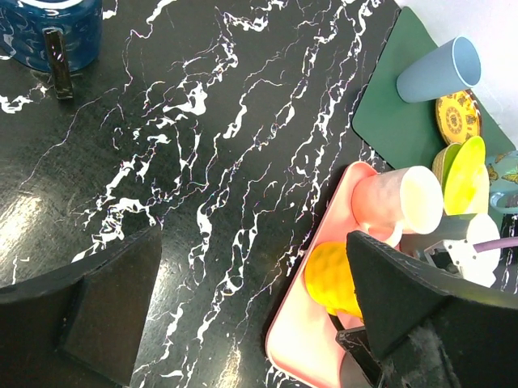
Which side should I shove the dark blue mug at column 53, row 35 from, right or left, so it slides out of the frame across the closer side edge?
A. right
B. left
A
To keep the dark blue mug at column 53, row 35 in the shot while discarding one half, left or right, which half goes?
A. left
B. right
B
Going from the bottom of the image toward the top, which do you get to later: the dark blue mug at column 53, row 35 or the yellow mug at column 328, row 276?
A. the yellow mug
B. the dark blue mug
B
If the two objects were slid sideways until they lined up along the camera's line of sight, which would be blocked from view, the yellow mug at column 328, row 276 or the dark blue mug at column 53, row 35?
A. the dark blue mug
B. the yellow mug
B
